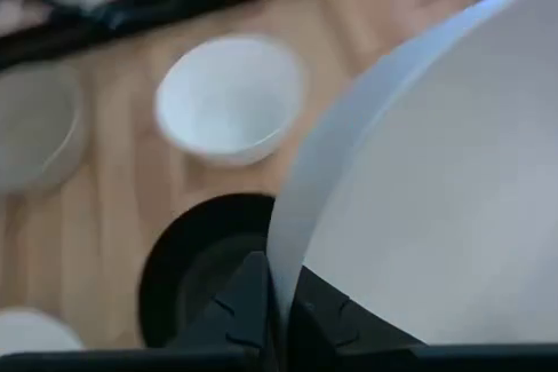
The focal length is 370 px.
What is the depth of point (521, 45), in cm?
10.4
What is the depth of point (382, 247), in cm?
12.8
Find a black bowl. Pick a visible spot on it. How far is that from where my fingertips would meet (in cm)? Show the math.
Where the fingertips would meet: pixel (278, 268), depth ≈ 10.9 cm
Black bowl: pixel (216, 234), depth ≈ 30.9 cm
Ahead = object depth − fingertip depth = 30.9 − 10.9 = 20.0 cm
Right of the fingertips ≈ -3.1 cm
Down from the fingertips ≈ 0.5 cm
Total distance = √(ahead² + right² + down²) = √(20.0² + (-3.1)² + 0.5²) = 20.2 cm
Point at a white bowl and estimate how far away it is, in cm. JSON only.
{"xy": [16, 139], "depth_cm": 50.5}
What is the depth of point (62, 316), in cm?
38.7
